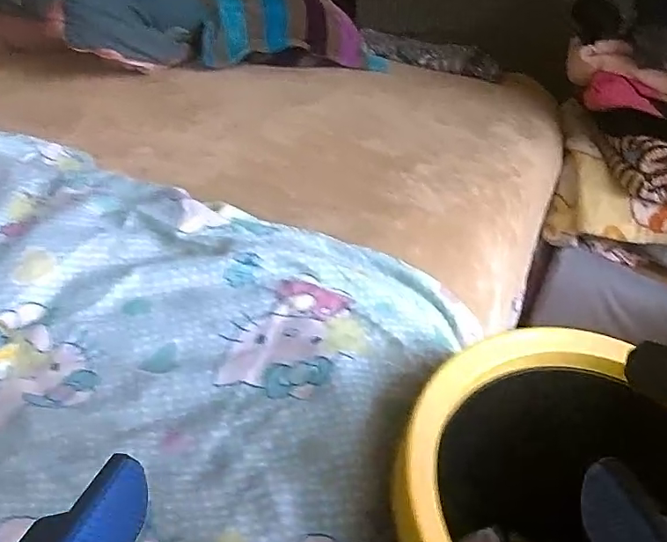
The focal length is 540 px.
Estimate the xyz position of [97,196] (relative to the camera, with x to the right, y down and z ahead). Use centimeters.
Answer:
(-21.0, -6.8, 44.5)

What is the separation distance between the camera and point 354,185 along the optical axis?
0.606 metres

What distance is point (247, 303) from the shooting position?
0.363m

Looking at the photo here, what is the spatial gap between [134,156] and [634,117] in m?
0.853

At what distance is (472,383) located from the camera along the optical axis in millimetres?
316

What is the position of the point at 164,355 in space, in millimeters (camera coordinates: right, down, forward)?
(-106, 52, 325)

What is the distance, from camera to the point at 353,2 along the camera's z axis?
4.870ft

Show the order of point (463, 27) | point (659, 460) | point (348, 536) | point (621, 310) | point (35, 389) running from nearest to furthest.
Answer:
point (348, 536) → point (35, 389) → point (659, 460) → point (621, 310) → point (463, 27)

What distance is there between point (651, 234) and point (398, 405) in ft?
2.585

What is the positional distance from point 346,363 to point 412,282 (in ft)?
0.471

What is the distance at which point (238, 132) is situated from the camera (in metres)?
0.723

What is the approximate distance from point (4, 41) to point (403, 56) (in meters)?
1.091

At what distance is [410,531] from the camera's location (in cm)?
21.9

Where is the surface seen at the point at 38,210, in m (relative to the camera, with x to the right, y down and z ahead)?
(-0.265, -0.058, 0.431)

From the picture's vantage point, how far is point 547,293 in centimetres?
96.7

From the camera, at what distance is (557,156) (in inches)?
37.00

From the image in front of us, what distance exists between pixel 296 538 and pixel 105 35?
3.105 ft

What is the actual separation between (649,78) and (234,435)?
0.952m

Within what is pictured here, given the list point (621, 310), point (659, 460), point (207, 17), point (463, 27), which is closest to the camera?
point (659, 460)

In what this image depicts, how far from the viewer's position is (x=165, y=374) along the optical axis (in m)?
0.314

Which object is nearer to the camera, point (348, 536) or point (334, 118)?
point (348, 536)

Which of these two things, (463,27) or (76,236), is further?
(463,27)
